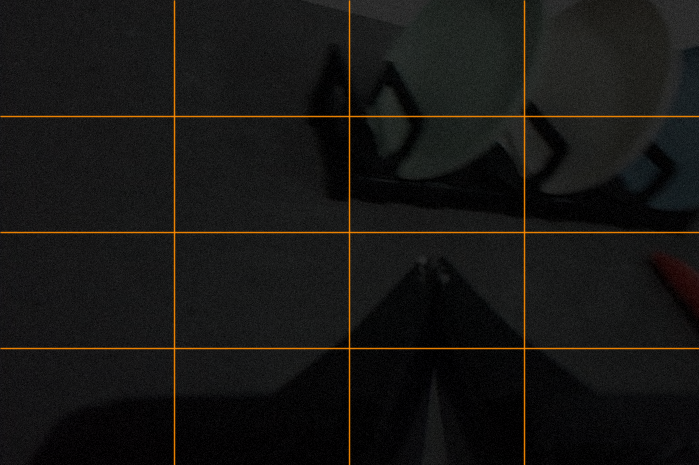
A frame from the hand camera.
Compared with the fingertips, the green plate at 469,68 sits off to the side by 3.3 cm to the right.
